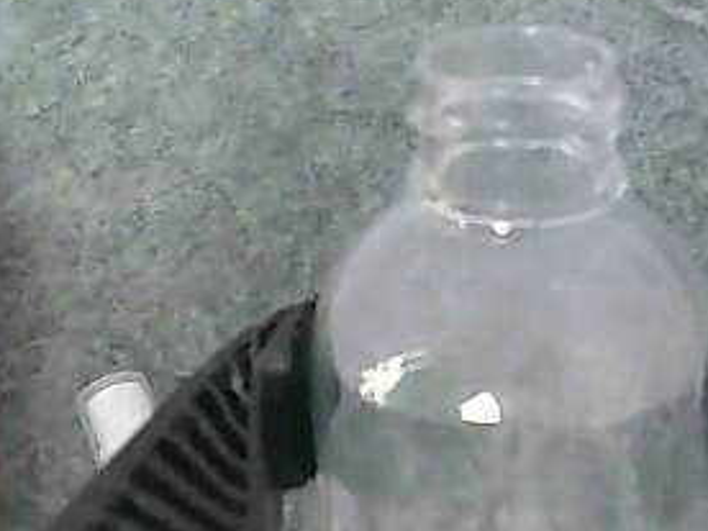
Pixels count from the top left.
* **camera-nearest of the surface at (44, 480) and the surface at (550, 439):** surface at (550, 439)
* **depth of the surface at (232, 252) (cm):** 35.4
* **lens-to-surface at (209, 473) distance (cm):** 11.1
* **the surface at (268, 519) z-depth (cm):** 10.9
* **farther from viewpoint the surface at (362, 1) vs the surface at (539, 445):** surface at (362, 1)
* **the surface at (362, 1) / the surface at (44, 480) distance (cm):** 17.2
